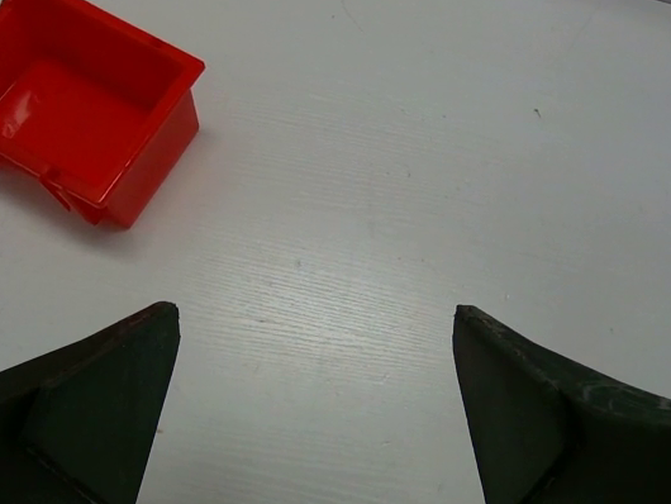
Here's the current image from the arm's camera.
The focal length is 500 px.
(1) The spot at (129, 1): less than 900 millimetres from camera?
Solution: yes
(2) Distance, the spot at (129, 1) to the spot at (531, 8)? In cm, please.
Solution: 37.5 centimetres
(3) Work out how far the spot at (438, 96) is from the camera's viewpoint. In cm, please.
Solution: 44.1 centimetres
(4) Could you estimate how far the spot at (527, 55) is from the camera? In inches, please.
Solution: 18.5 inches
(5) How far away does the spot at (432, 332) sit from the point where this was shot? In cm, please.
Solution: 37.7 centimetres
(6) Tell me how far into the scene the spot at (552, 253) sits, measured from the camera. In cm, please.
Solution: 41.0 centimetres
